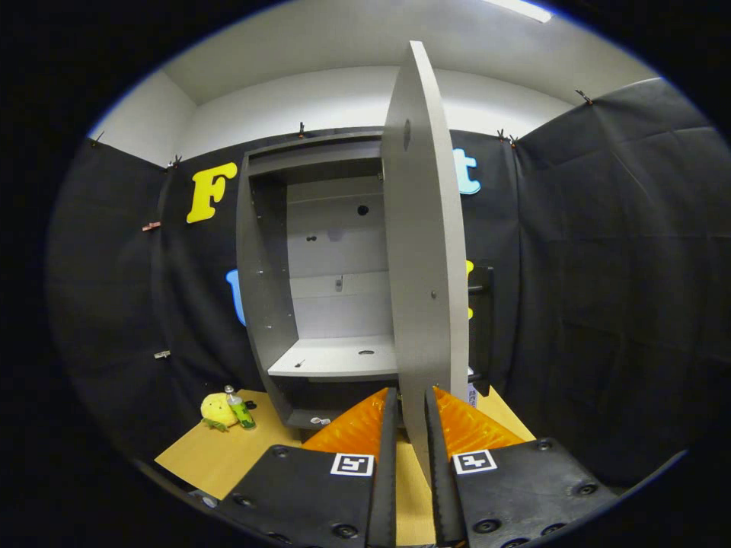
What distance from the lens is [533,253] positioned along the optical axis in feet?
2.943

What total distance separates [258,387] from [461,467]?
114.6cm

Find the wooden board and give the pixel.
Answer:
(220, 456)

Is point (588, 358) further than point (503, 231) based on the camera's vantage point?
No

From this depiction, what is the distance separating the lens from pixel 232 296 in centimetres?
95.8

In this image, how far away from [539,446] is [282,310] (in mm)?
732

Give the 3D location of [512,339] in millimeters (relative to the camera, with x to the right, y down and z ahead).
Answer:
(657, 339, 950)

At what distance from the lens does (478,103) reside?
95.7 centimetres

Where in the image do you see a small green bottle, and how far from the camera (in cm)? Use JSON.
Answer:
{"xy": [241, 412], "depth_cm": 61.0}

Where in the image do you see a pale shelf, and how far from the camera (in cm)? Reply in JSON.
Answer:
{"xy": [333, 358], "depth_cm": 60.7}

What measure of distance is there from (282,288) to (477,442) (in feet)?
2.405

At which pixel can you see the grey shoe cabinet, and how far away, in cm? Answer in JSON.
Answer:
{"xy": [262, 251], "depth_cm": 63.7}

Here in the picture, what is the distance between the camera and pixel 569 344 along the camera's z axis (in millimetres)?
701

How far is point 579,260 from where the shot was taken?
67.2 centimetres

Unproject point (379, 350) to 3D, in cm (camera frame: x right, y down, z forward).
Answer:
(3.3, 23.4, 63.8)

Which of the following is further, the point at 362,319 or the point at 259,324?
the point at 362,319

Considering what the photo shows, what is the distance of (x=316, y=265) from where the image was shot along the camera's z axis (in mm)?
795

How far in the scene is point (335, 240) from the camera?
2.589ft

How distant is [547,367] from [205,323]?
1520 mm

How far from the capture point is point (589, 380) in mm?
568

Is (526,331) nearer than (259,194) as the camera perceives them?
No
